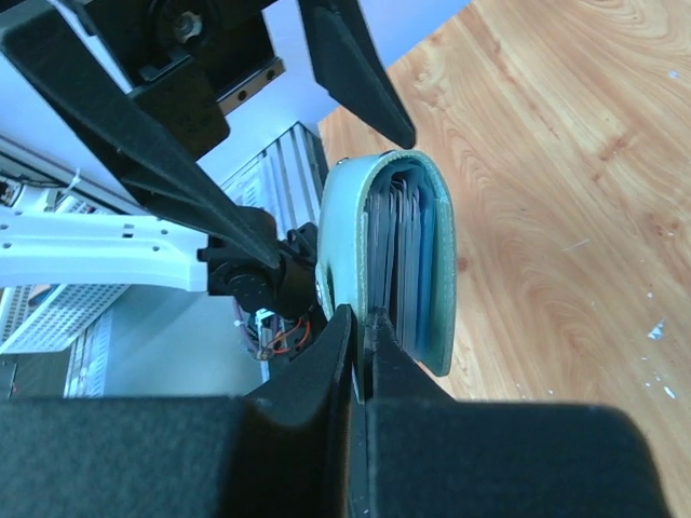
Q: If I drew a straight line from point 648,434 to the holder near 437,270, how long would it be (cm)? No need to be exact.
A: 25 cm
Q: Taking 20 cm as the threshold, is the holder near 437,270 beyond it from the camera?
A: no
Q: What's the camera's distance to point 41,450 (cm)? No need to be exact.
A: 3 cm
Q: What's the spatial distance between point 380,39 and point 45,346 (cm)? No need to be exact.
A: 78 cm
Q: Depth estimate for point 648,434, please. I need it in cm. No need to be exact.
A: 29 cm
